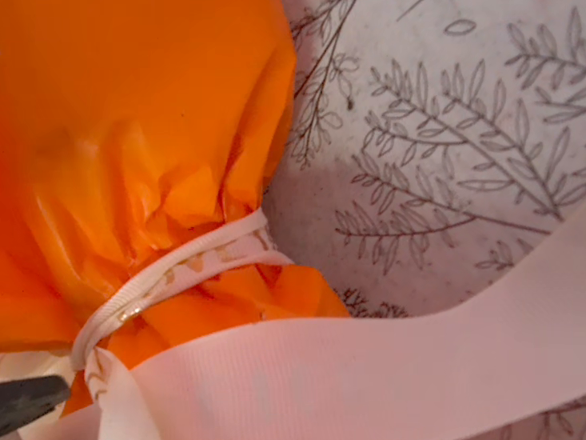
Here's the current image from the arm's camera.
Estimate the distance between the camera and the spot at (348, 2). Round it. 13 centimetres.
what depth is the spot at (12, 327) at
Round it. Looks like 11 centimetres.
From the camera's point of view, is the spot at (217, 217) more than 8 centimetres away? yes
What is the distance between the camera and the spot at (508, 19)? Round it. About 11 centimetres.
Depth reading at the spot at (212, 187)? Round it. It's 12 centimetres away.
What's the z-distance of the spot at (35, 31) from the camera? Round it. I'd estimate 10 centimetres.
In the actual world, the spot at (93, 271) is how far from the spot at (348, 2)? Round it. roughly 8 centimetres
the depth at the spot at (93, 271)? Round it. 11 centimetres from the camera.
